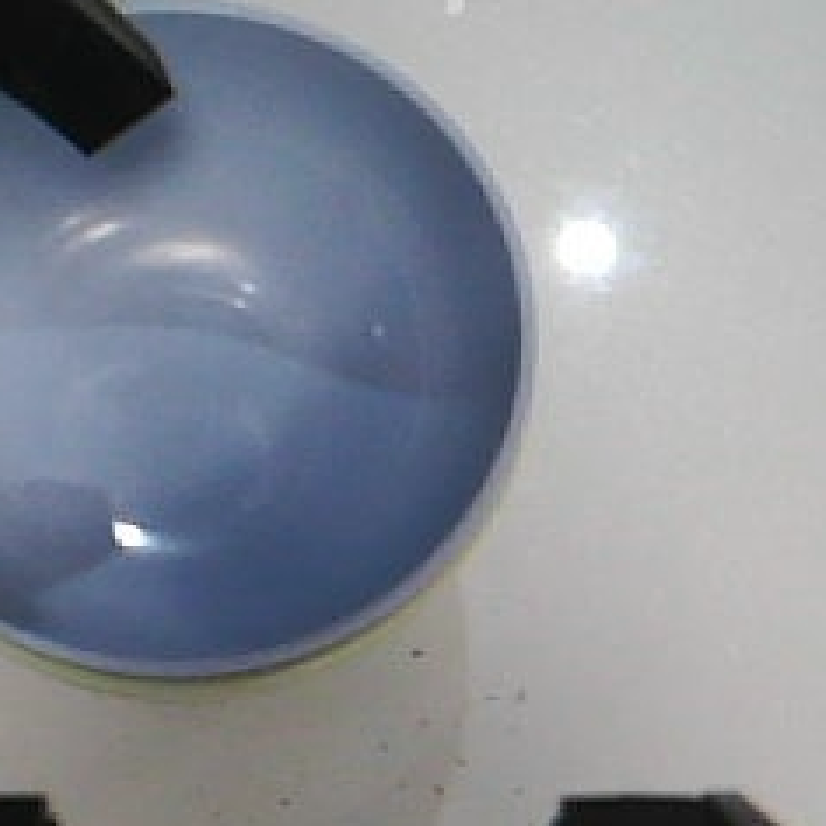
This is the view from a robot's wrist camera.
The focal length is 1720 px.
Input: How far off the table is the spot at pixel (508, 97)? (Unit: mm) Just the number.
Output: 0
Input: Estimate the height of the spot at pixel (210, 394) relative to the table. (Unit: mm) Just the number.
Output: 20
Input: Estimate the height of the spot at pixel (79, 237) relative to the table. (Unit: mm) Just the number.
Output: 42
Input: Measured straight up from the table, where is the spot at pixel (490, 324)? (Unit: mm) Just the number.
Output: 59
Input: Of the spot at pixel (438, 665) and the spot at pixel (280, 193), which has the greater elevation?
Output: spot at pixel (280, 193)
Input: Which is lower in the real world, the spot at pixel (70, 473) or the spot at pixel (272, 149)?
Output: spot at pixel (70, 473)
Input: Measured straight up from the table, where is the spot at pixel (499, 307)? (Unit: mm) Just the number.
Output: 63
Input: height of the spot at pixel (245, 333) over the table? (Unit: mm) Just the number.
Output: 24
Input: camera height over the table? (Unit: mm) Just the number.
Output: 353
